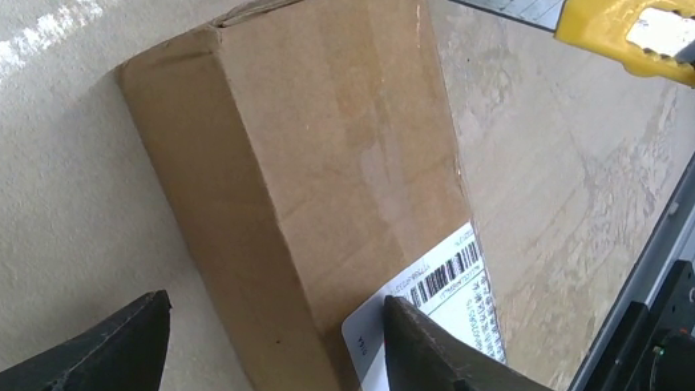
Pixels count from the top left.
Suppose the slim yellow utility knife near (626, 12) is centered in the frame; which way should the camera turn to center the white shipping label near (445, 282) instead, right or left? left
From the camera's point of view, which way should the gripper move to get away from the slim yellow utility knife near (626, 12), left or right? left
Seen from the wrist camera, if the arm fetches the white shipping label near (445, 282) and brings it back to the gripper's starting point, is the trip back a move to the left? yes
